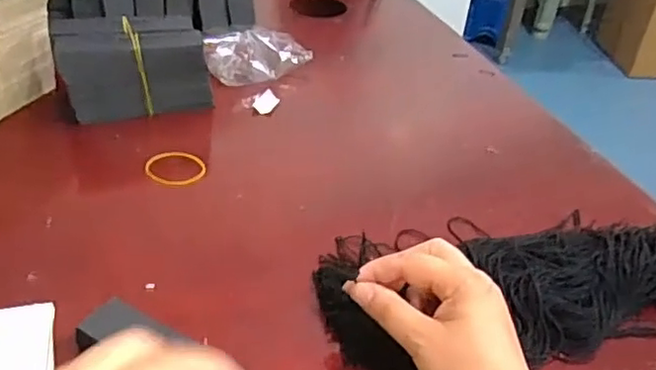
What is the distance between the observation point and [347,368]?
15.59 inches

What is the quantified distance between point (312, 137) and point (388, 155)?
7.4cm

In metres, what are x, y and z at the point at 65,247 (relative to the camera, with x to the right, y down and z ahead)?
(-0.190, 0.046, 0.462)

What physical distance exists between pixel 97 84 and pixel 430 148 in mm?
314

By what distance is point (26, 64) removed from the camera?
591 mm

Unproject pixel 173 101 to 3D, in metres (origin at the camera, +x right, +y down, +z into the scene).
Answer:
(-0.147, -0.079, 0.605)

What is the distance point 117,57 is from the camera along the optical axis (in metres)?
0.58

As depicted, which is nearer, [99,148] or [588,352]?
[588,352]

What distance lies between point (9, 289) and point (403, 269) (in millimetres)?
261

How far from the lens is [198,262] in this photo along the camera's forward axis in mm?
461

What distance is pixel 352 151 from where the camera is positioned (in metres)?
0.60

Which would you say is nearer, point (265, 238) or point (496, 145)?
point (265, 238)

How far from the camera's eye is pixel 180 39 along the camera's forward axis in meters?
0.59

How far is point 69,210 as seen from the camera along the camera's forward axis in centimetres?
49.4

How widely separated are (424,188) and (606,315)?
18.7 cm

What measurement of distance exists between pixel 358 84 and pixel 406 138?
10.2 centimetres

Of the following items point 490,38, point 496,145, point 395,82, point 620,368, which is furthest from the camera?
point 490,38

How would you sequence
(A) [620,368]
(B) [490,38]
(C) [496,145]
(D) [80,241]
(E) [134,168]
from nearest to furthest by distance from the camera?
1. (A) [620,368]
2. (D) [80,241]
3. (E) [134,168]
4. (C) [496,145]
5. (B) [490,38]

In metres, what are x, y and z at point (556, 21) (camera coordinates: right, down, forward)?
(0.974, -0.696, 2.710)

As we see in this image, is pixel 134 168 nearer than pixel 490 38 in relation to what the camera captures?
Yes

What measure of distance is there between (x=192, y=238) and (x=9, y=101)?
245 mm

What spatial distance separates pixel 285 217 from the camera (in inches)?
20.08

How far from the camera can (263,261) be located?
46.6 cm
